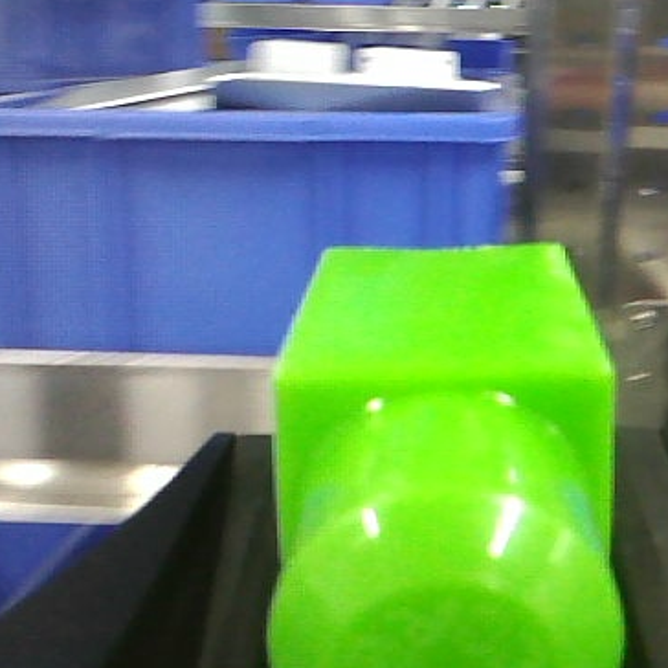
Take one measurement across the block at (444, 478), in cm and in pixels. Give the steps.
Real size ≈ 3.4 cm
Opposite edges: (276, 478), (613, 478)
Apparent size = 613 − 276 = 337 px
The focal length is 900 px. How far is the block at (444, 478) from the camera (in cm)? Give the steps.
Distance from the camera = focal length × real size ÷ apparent size = 900 × 3.4 ÷ 337 = 9.1 cm
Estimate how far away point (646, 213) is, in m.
0.613
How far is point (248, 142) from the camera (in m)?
0.537
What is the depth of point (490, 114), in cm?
54.7
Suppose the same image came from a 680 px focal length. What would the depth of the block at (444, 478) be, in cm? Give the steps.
Distance from the camera = focal length × real size ÷ apparent size = 680 × 3.4 ÷ 337 = 6.9 cm
